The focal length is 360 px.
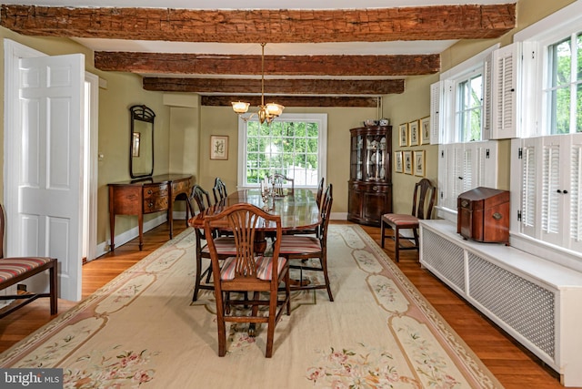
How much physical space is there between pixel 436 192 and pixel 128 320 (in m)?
3.61

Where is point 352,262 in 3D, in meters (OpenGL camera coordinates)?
(0.71, -0.79, -4.18)

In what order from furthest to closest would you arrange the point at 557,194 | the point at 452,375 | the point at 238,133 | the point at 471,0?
the point at 238,133
the point at 471,0
the point at 557,194
the point at 452,375

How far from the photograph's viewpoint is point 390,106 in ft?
21.4

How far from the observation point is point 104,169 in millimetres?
4555

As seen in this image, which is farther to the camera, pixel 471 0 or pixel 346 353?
pixel 471 0

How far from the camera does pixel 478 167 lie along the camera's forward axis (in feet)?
11.2

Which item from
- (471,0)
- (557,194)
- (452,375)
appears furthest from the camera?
(471,0)

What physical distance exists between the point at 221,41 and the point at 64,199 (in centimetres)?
188

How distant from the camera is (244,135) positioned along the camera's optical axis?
24.2 feet

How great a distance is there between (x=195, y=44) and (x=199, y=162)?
11.3ft

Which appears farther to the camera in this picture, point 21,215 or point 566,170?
point 21,215

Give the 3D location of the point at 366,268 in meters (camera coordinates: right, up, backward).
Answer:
(0.84, -0.81, -3.97)

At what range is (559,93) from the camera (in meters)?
2.54

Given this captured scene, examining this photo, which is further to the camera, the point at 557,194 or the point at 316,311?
the point at 316,311

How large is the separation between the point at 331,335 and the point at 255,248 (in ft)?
2.71

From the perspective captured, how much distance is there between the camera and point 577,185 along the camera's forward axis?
2262 mm

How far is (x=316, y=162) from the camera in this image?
7469 mm

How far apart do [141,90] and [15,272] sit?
3959mm

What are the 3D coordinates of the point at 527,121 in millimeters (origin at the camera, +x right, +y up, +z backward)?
(1812, 557, -2748)

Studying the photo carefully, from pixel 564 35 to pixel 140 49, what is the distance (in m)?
4.18

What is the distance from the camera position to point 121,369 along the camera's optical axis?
2.03m

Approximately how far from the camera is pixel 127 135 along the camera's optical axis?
203 inches
